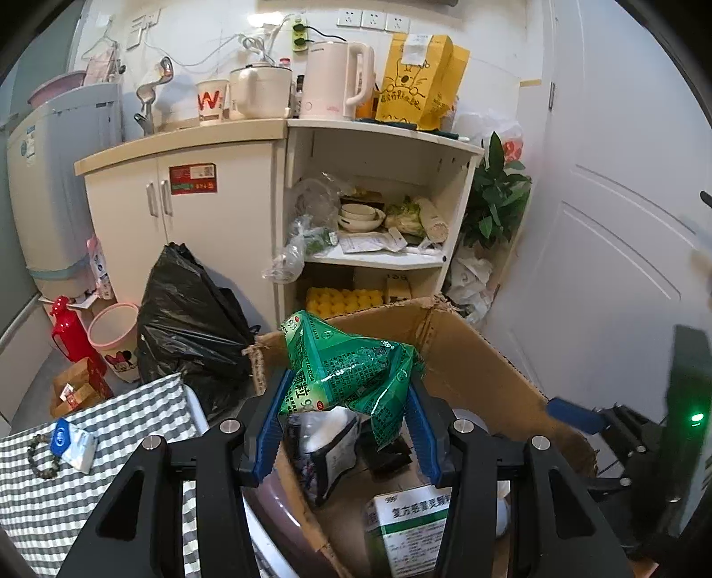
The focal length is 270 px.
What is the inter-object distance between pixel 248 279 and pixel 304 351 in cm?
69.4

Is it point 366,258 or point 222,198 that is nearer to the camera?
point 222,198

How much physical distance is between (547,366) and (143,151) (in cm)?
131.6

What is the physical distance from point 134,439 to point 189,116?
1.123 metres

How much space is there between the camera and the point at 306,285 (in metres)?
1.087

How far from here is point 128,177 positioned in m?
0.533

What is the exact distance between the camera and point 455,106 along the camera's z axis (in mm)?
652

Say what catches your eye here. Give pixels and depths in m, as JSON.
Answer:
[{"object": "green packet", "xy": [345, 371], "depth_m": 0.098}]

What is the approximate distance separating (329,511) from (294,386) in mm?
235

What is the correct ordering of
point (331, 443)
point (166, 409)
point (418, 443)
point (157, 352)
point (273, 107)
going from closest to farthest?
point (418, 443) < point (331, 443) < point (166, 409) < point (273, 107) < point (157, 352)

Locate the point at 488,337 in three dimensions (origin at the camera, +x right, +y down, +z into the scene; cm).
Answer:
(60.2, 13.7, 103.9)

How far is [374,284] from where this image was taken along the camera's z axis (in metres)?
1.154

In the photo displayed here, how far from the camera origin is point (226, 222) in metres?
0.642

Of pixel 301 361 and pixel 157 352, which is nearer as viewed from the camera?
pixel 301 361

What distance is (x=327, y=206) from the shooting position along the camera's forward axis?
2.505ft

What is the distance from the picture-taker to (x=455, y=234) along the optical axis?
733 millimetres

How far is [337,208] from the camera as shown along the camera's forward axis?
78.4 centimetres

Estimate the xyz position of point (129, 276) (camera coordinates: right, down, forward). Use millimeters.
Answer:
(-747, -100, 731)
